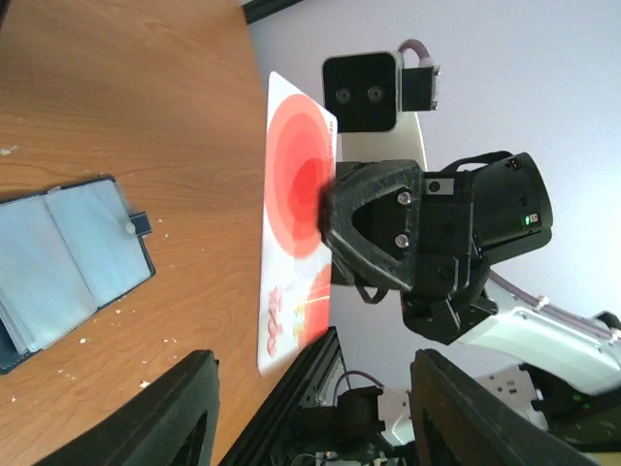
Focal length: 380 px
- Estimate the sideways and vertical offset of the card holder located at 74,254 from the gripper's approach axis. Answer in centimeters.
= left 18.2, down 6.4
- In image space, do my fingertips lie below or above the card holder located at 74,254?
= below
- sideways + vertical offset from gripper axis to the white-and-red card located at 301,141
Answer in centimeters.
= left 0.4, up 4.7
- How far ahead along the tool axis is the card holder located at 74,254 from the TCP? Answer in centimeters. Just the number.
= 18.2
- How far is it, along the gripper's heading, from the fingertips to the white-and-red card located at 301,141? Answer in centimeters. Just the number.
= 5.5
